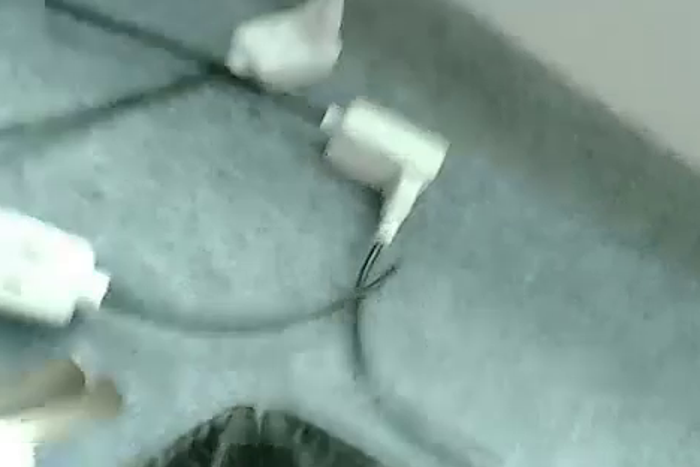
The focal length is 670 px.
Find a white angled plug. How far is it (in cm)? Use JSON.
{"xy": [382, 150], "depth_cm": 29.1}
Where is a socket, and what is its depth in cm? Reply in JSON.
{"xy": [5, 259], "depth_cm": 21.2}
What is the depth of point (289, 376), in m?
0.246
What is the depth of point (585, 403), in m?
0.291
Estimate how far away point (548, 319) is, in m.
0.302
